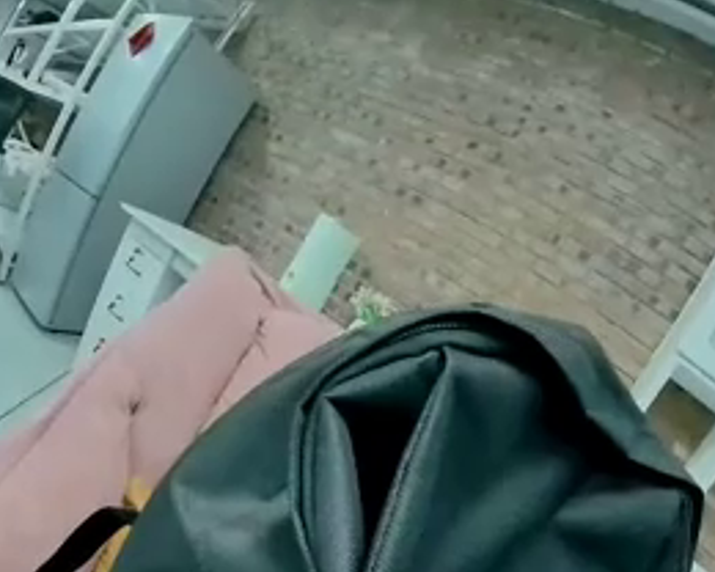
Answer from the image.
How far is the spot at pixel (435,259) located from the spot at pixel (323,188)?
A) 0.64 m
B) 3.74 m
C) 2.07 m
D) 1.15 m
A
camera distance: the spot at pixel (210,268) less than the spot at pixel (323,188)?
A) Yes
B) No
A
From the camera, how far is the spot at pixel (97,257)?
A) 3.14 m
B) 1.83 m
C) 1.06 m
B
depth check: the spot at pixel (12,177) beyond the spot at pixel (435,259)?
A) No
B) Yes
B
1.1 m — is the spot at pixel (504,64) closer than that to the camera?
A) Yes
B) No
B
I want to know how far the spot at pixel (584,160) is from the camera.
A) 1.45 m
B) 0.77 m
A
